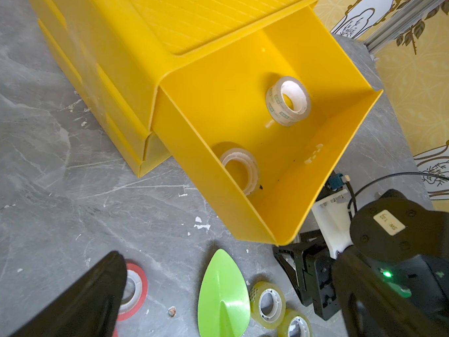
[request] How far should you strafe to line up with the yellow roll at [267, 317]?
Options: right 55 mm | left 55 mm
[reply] right 55 mm
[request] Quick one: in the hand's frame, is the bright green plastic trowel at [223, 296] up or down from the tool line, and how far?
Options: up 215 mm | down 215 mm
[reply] down 215 mm
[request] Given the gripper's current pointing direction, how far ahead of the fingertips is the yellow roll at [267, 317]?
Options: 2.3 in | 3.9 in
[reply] 3.9 in
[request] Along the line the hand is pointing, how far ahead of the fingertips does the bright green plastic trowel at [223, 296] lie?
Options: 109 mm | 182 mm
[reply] 109 mm
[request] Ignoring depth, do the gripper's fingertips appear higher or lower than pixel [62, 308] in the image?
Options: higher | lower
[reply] higher
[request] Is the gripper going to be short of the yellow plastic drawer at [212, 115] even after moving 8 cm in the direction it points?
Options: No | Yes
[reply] Yes
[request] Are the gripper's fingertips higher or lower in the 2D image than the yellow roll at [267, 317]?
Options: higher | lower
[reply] higher
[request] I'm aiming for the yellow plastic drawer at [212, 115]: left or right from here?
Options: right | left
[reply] left
